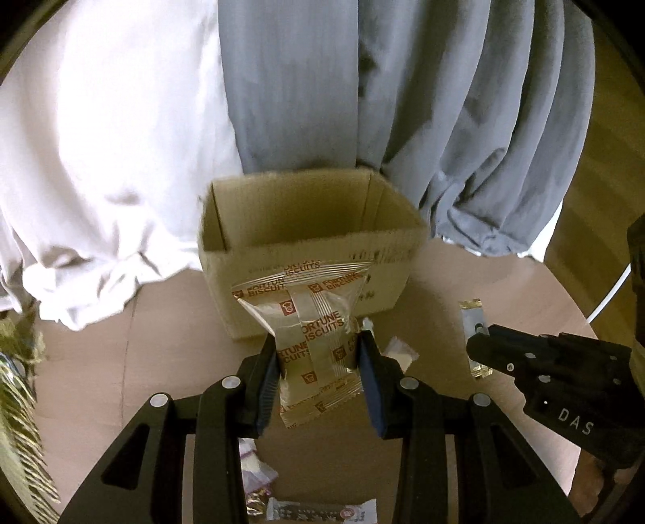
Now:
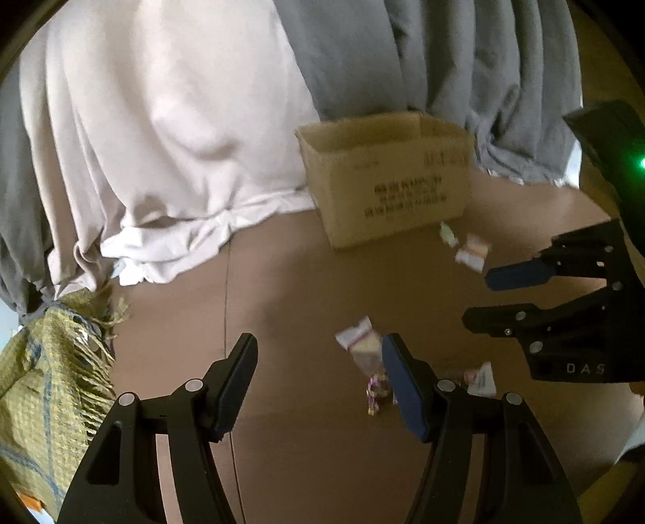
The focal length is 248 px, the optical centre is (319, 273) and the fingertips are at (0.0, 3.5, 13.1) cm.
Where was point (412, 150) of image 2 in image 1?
[334, 250]
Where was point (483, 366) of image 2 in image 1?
[366, 503]
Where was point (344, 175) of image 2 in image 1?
[237, 277]
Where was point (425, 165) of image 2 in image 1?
[350, 264]
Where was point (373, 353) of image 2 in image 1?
[251, 474]
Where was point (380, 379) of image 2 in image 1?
[259, 495]
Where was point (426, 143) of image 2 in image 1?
[356, 241]
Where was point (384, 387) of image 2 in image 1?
[260, 506]
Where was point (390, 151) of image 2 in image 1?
[301, 252]
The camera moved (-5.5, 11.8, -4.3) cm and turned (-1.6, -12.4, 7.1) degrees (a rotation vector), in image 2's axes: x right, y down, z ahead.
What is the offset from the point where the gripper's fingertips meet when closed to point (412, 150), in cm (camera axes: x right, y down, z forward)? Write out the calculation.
In image 1: (334, 250)
Lens distortion: too large to triangulate
Depth ≈ 26.0 cm
Right of the camera ≈ 11.3 cm
Down from the camera ≈ -15.0 cm
Offset = (right, down, depth) - fingertips = (11.3, -15.0, 26.0) - (0.0, 3.5, 13.1) = (11.3, -18.5, 12.9) cm
Between the fingers? no
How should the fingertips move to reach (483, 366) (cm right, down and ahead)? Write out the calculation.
In image 1: (366, 503)
Lens distortion: too large to triangulate
Depth ≈ 19.7 cm
Right of the camera ≈ 16.6 cm
Down from the camera ≈ 9.4 cm
Offset = (right, down, depth) - fingertips = (16.6, 9.4, 19.7) - (0.0, 3.5, 13.1) = (16.6, 5.9, 6.6) cm
Between the fingers? no
